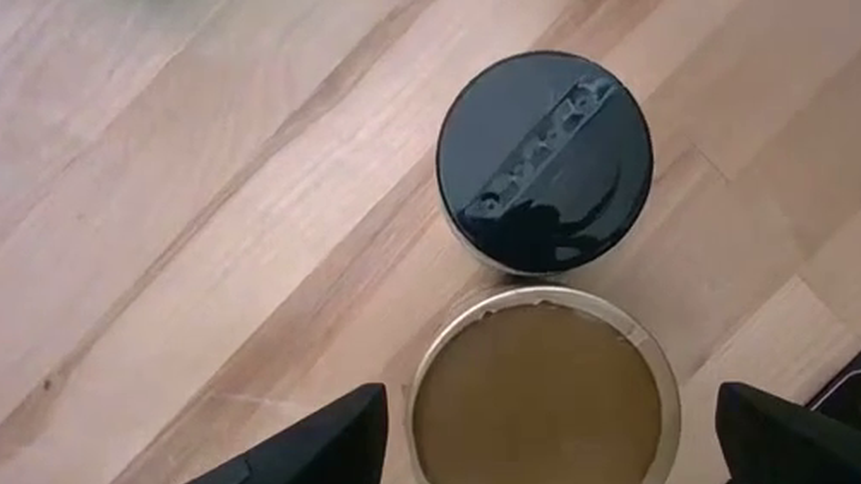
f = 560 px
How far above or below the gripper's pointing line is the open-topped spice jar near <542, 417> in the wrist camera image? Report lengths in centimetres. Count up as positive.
-0.7
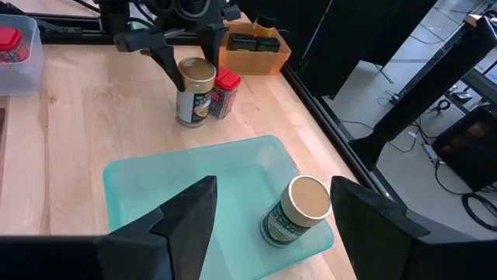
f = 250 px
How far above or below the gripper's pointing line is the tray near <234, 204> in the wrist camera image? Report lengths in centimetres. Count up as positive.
-17.1
